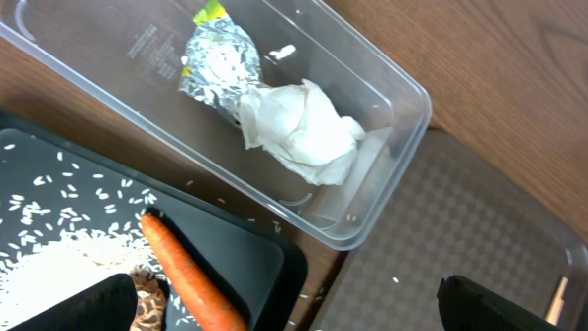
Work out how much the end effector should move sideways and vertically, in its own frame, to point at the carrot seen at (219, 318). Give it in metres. 0.056m left / 0.139m down
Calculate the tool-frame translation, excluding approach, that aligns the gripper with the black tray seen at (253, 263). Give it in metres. 0.032m left / 0.124m down
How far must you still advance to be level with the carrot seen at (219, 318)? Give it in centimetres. about 10.8cm
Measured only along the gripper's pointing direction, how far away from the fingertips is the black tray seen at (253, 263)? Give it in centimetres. about 15.5cm
